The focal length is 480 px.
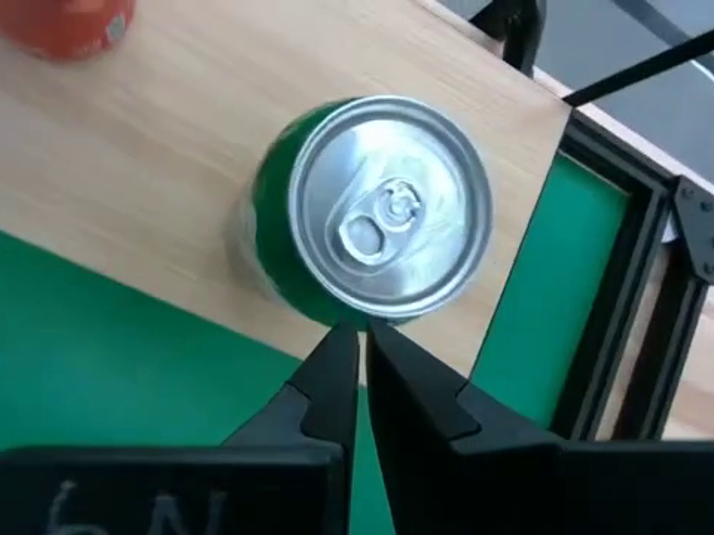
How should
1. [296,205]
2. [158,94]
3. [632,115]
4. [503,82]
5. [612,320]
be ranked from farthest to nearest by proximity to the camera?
[632,115], [612,320], [503,82], [158,94], [296,205]

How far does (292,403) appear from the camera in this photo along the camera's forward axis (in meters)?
0.07

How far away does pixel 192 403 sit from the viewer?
0.861 feet

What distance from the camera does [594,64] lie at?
56.29 inches

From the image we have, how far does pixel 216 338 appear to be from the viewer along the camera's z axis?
0.27m

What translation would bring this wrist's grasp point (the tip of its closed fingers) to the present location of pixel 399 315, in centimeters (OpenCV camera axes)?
(0.8, -0.6, 1.5)

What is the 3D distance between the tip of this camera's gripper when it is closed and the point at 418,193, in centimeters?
4.5

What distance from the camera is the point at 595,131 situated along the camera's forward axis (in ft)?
1.11

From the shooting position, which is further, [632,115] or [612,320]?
[632,115]

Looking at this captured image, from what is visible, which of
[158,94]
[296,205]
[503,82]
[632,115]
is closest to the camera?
[296,205]

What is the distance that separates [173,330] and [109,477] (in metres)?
0.24

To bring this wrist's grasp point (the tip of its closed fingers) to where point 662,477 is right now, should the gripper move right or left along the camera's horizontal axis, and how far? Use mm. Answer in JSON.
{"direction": "right", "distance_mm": 20}

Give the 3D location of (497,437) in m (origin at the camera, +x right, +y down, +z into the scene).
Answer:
(0.017, 0.021, 0.060)

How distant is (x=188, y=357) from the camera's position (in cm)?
26.2

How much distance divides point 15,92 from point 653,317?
41.4 centimetres

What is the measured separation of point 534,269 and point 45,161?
29.5 cm

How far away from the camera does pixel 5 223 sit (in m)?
0.19

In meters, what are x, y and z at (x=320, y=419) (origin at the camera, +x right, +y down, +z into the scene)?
(-0.005, 0.020, 0.063)

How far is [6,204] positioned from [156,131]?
0.07 metres

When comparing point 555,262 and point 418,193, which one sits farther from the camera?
point 555,262

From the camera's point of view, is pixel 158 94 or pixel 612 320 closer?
pixel 158 94

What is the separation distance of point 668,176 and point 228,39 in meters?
0.31

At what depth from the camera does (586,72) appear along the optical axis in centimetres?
141.9

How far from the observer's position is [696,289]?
1.202ft

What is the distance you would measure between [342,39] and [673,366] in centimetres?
31.9

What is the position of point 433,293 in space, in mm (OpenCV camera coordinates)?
(20, 7, 128)

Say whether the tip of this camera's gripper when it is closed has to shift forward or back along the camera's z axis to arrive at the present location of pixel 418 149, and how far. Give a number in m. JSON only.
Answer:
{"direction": "forward", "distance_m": 0.021}
